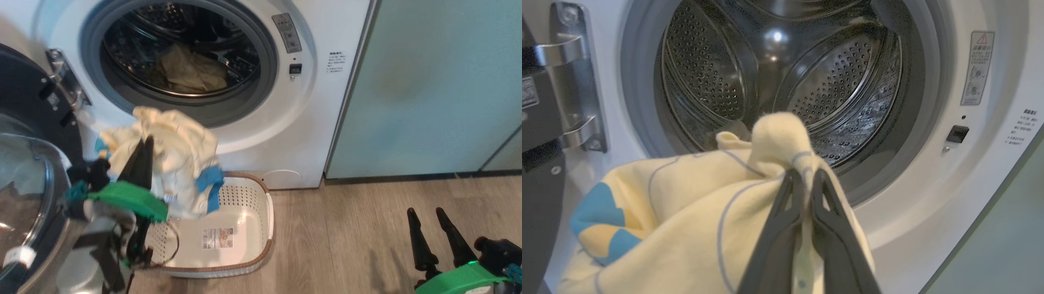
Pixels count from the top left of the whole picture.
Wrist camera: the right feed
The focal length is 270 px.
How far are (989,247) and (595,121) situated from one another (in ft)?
1.925

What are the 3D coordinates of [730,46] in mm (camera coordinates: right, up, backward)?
(-106, 202, -556)

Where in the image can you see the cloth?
[676,212]

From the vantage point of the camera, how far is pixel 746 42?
552 millimetres

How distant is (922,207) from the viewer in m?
0.368

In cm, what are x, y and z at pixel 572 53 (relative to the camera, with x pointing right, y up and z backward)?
(-17.5, 7.8, -23.4)

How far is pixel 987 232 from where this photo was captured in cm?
39.9

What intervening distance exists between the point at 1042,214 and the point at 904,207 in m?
0.244

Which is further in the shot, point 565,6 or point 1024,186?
point 1024,186

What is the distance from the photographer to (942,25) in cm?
24.2

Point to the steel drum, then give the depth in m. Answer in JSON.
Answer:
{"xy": [799, 55], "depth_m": 0.576}

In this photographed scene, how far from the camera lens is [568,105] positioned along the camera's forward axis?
257 millimetres

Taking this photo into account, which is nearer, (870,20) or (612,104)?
(612,104)

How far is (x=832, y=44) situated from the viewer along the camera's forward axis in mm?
570

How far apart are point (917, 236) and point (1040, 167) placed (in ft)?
0.633

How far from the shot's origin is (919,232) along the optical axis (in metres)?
0.384

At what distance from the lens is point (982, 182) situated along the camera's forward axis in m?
0.338

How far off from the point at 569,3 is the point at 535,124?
10.0 centimetres

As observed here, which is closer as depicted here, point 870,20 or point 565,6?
point 565,6
